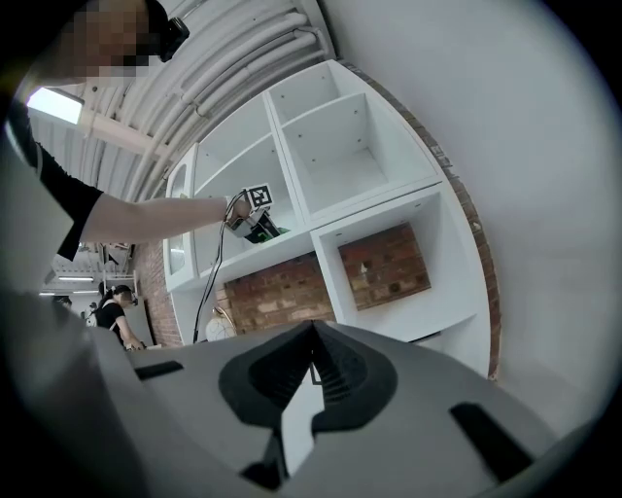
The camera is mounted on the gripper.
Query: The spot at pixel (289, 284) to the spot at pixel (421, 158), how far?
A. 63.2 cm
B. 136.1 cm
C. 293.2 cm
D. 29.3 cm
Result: A
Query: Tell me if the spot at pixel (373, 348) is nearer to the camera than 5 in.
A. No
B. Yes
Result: B
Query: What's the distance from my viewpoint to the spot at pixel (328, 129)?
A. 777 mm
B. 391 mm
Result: B
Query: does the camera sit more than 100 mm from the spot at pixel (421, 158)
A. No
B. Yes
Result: B
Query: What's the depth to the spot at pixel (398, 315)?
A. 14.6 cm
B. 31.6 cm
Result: B
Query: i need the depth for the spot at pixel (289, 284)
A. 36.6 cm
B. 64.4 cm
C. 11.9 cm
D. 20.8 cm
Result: B
